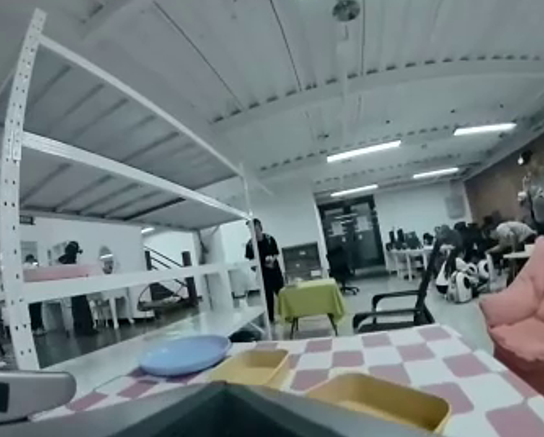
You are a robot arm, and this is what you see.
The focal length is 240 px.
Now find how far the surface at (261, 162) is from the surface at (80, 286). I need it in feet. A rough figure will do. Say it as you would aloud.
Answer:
fourteen feet
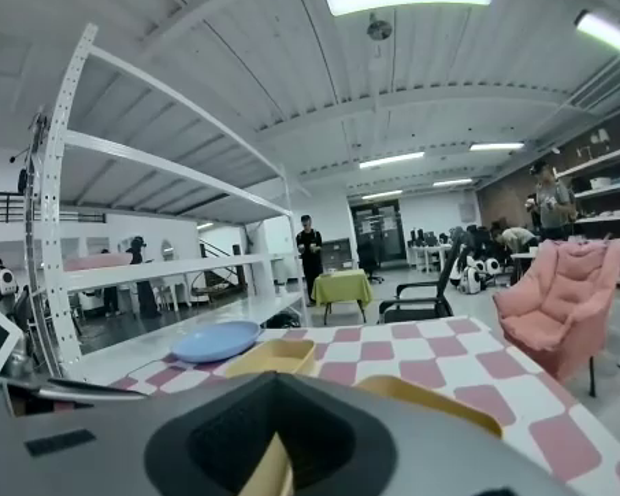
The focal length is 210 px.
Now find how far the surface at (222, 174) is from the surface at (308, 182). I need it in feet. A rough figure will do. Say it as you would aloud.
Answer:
ten feet
